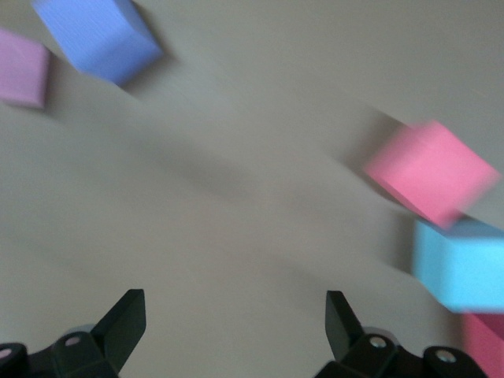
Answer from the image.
Suppose the picture is rotated 360 degrees. Which side of the gripper would the pink block at <24, 57> then be on, left or right?
left
If the two objects switched spots, which would shift right in the camera's view, the blue block at <104, 37> or the pink block at <24, 57>?
the pink block
